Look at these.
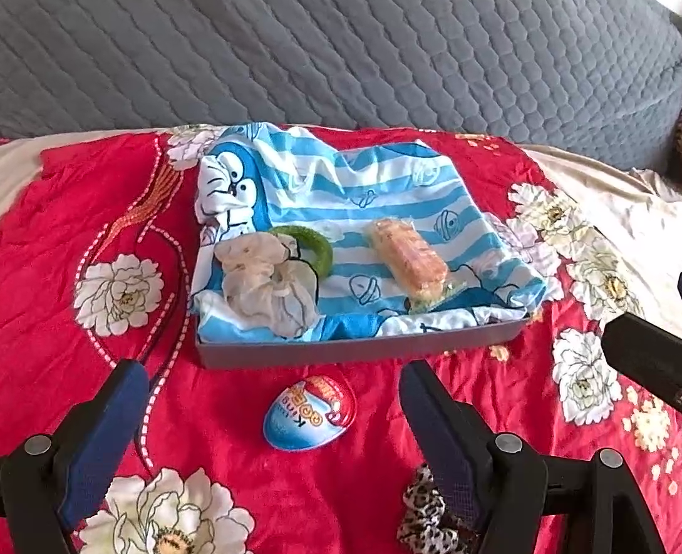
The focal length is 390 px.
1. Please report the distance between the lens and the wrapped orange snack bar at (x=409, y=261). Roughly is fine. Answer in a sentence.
It's 13 inches away.
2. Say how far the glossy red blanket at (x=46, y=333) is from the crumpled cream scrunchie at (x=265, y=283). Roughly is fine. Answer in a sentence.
I'd say 8 inches.
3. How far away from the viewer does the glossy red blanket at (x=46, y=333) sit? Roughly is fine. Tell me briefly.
Somewhere near 10 inches.
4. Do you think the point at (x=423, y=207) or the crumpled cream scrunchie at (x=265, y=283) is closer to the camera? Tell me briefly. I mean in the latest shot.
Closer: the crumpled cream scrunchie at (x=265, y=283)
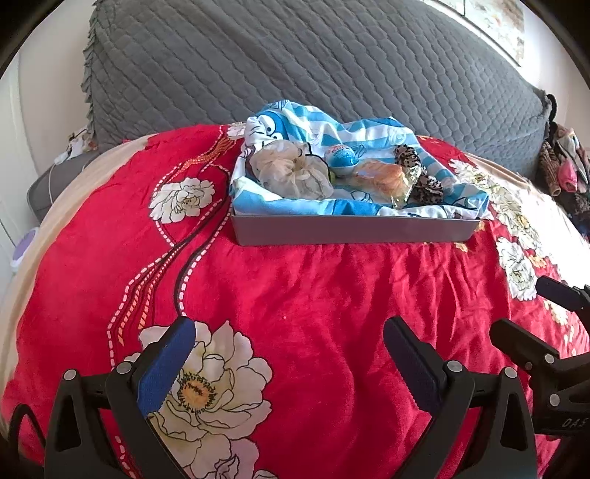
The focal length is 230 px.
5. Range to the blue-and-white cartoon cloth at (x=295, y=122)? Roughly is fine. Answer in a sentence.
That's 12 inches.
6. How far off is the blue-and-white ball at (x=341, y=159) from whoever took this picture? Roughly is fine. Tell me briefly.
Looks like 11 inches.
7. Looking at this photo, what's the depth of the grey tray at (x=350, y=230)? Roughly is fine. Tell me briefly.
Maybe 9 inches.
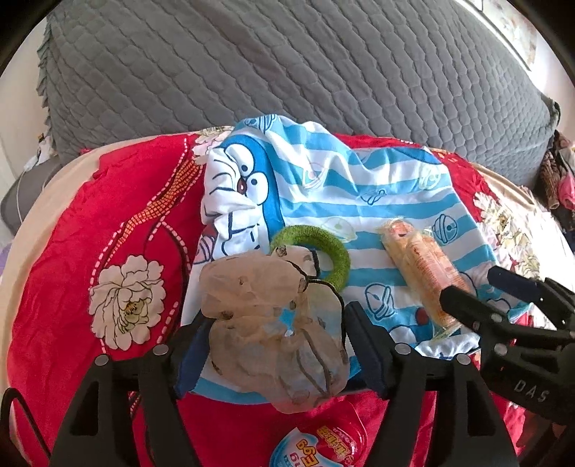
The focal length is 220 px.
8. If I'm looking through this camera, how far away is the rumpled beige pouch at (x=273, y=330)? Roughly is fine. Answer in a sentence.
The depth is 4 inches.
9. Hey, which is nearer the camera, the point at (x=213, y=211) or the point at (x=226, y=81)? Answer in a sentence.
That would be the point at (x=213, y=211).
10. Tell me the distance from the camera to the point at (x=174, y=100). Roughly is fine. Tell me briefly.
13 inches from the camera.
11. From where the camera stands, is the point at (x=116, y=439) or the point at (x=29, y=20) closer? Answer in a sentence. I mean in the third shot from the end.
The point at (x=116, y=439) is closer to the camera.
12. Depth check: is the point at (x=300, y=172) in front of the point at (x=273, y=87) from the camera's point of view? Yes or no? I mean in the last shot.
yes
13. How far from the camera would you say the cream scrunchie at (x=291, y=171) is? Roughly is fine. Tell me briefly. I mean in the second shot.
Roughly 9 inches from the viewpoint.
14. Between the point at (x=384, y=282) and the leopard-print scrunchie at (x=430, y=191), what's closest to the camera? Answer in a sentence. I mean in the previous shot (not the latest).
The point at (x=384, y=282) is the nearer one.
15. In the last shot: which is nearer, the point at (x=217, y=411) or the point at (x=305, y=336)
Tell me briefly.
Looks like the point at (x=305, y=336).
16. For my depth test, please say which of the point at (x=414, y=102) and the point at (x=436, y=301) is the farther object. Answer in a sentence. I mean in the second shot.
It would be the point at (x=414, y=102).
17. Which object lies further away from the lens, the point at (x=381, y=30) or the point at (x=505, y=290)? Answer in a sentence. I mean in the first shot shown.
That's the point at (x=381, y=30).
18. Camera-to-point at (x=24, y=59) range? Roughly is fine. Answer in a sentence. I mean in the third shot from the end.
I'd say 15 inches.
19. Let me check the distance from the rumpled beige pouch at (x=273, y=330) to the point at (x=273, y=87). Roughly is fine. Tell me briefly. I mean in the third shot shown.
Straight line: 18 inches.
